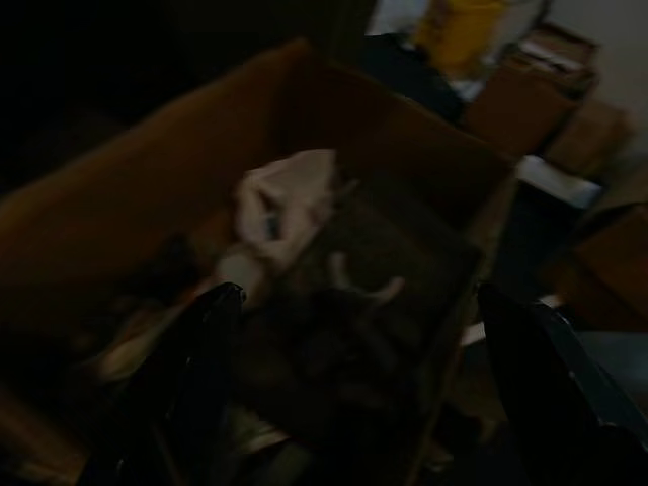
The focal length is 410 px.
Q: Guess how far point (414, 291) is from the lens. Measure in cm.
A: 37.3 cm
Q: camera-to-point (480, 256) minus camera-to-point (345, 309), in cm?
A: 5.8 cm
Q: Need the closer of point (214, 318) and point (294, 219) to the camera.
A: point (214, 318)
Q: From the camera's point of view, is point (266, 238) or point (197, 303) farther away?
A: point (266, 238)
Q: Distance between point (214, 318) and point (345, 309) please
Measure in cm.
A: 25.1 cm
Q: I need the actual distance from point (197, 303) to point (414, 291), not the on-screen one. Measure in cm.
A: 30.1 cm
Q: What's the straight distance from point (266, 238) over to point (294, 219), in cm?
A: 3.5 cm
